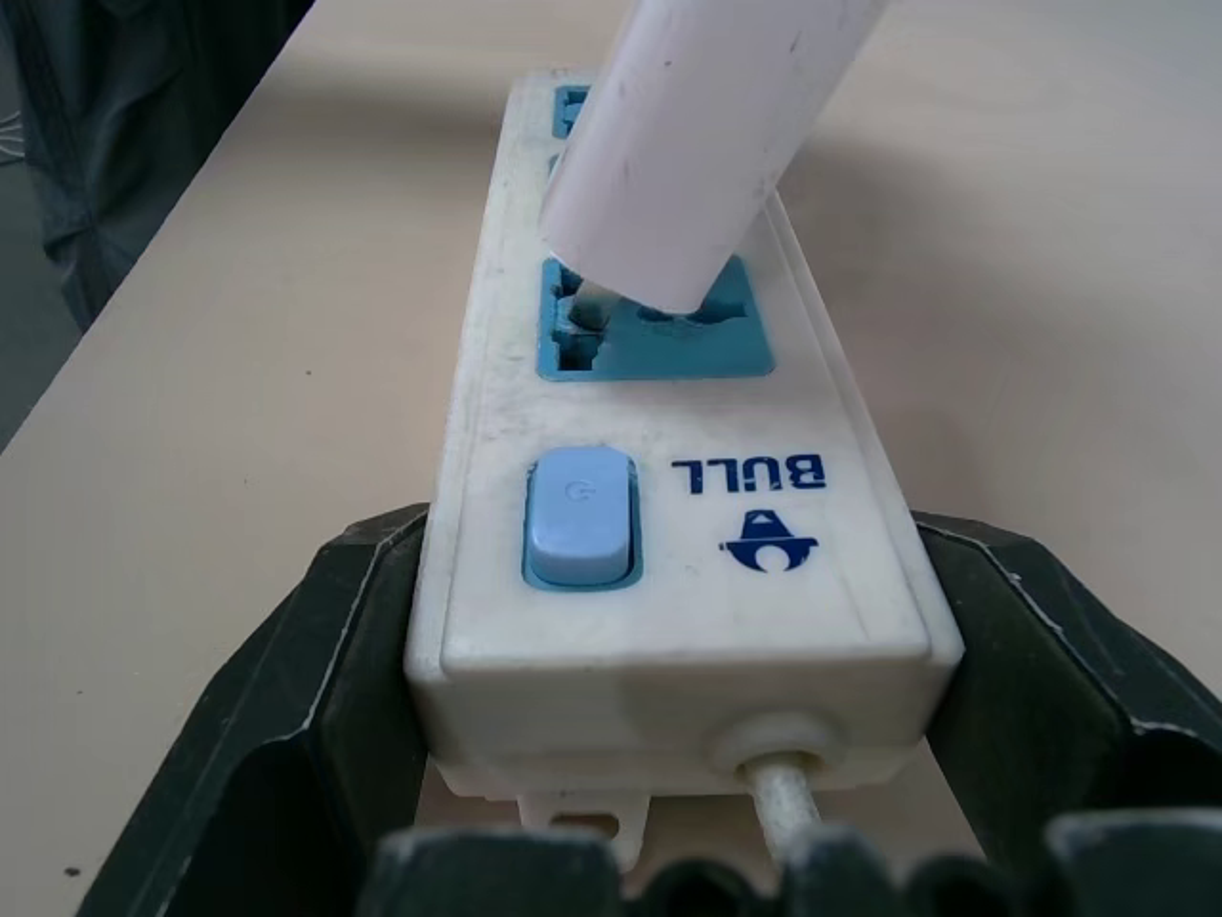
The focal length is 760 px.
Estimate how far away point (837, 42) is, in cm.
7.2
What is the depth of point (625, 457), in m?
0.082
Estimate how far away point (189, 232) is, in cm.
18.1
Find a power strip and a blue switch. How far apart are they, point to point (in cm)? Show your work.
Power strip: at (711, 600), depth ≈ 7.3 cm
Blue switch: at (579, 507), depth ≈ 7.7 cm
Offset in the image plane ≈ 1.6 cm
Depth offset = 7.7 - 7.3 = 0.4 cm
Straight-line distance = sqrt(offset in the image plane^2 + depth offset^2) = sqrt(1.6^2 + 0.4^2) = 1.6 cm
